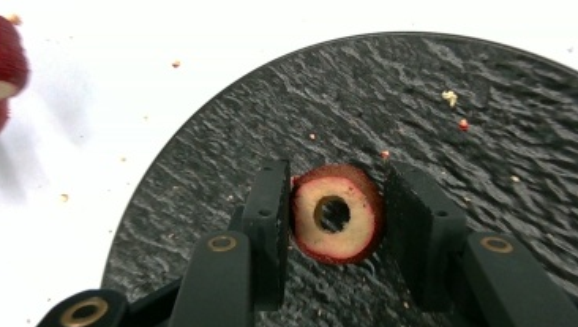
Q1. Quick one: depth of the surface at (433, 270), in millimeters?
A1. ~70 mm

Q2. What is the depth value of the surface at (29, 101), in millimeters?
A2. ~213 mm

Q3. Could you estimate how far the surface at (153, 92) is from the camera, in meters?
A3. ~0.182 m

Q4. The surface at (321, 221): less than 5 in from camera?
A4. yep

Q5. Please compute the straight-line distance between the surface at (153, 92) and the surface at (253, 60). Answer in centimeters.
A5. ~5.7 cm

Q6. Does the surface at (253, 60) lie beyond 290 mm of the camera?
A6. nope

